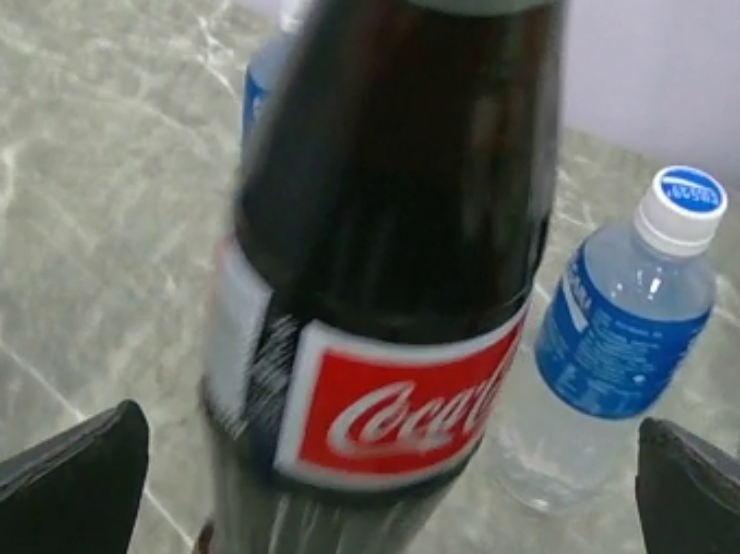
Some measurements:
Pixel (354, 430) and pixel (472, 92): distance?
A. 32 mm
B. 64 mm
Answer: B
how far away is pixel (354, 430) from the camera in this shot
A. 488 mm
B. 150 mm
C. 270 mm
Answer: B
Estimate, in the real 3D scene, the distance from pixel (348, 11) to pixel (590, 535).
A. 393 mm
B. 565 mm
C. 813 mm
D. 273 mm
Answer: A
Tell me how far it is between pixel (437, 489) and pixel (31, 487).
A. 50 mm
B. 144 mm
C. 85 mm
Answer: C
